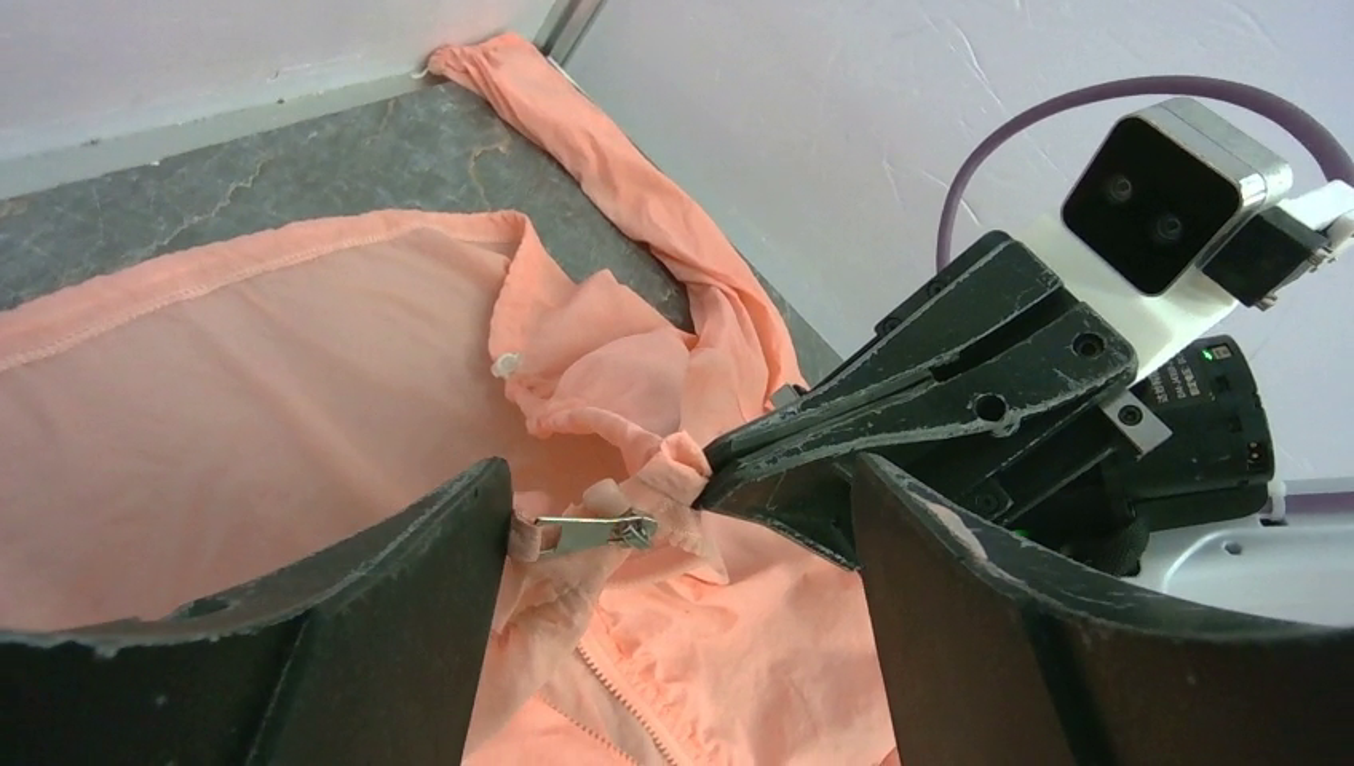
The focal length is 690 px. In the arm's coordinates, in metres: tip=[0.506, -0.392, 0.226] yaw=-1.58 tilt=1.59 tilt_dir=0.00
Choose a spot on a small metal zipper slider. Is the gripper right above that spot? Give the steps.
Small metal zipper slider: at (628, 530)
Spot straight below the gripper: (650, 494)
Gap right in the picture ≈ -0.004 m
Gap up in the picture ≈ -0.009 m
Picture right, in the arm's axes = (cos(yaw), sin(yaw)) = (cos(-1.58), sin(-1.58)) = (-0.009, -1.000)
Picture up, in the arm's axes = (-sin(yaw), cos(yaw)) = (1.000, -0.009)
Move = gap right × picture right + gap up × picture up = -0.004 × (-0.009, -1.000) + (-0.009) × (1.000, -0.009) = (-0.009, 0.004) m
Target = tip + move = (0.506, -0.392) + (-0.009, 0.004) = (0.497, -0.388) m
Distance to move = √((-0.009)² + 0.004²) = 0.010 m
Lined up (within 0.02 m)? 0.010 < 0.02, so yes
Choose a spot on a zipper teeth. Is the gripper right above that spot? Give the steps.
Zipper teeth: at (599, 674)
Spot straight below the gripper: (650, 494)
Gap right in the picture ≈ 0.091 m (measured parallel to the ground, though from here the point appears left of the landing spot)
Gap up in the picture ≈ 0.029 m (measured parallel to the ground, though from here the point appears below the landing spot)
Picture right, in the arm's axes = (cos(yaw), sin(yaw)) = (cos(-1.58), sin(-1.58)) = (-0.009, -1.000)
Picture up, in the arm's axes = (-sin(yaw), cos(yaw)) = (1.000, -0.009)
Move = gap right × picture right + gap up × picture up = 0.091 × (-0.009, -1.000) + 0.029 × (1.000, -0.009) = (0.028, -0.091) m
Target = tip + move = (0.506, -0.392) + (0.028, -0.091) = (0.534, -0.483) m
Distance to move = √(0.028² + (-0.091)²) = 0.095 m
Lined up (within 0.02 m)? 0.095 ≥ 0.02, so no
